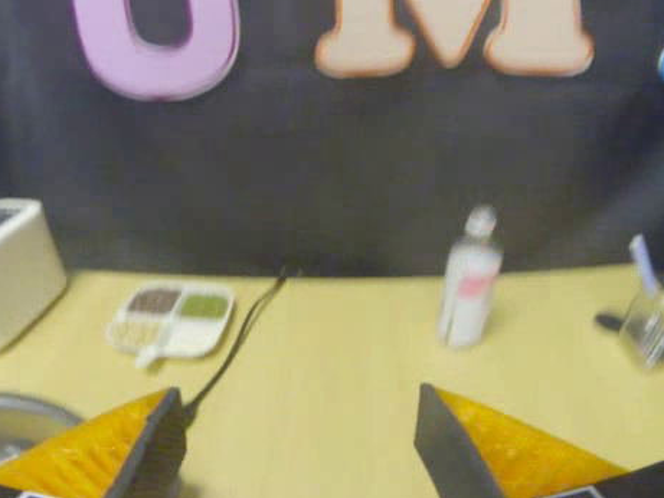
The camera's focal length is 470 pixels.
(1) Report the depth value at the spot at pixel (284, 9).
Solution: Approx. 0.485 m
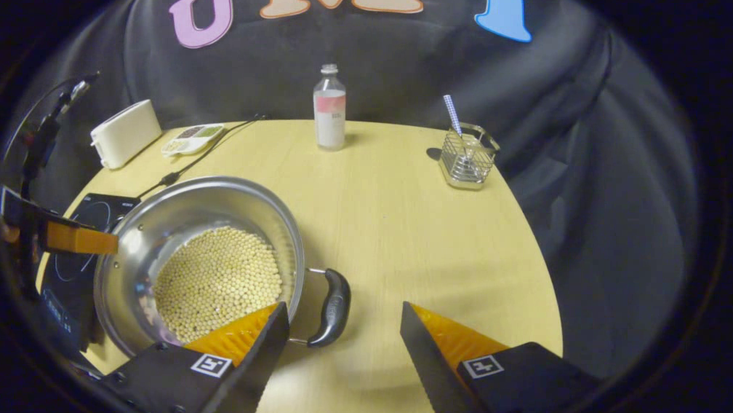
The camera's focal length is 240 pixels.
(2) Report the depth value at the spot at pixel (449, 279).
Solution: Approx. 0.271 m
